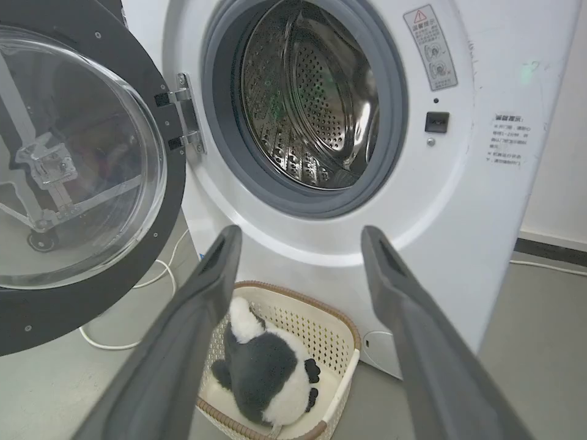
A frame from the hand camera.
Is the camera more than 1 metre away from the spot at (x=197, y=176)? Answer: Nope
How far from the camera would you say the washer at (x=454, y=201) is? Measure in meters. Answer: 0.330 metres
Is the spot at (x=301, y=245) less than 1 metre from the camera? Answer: Yep
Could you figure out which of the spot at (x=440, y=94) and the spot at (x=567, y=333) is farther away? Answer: The spot at (x=567, y=333)
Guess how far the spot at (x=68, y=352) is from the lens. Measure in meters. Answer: 0.709 metres
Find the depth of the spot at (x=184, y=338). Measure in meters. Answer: 0.069 metres
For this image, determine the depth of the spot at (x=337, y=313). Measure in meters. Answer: 0.526 metres
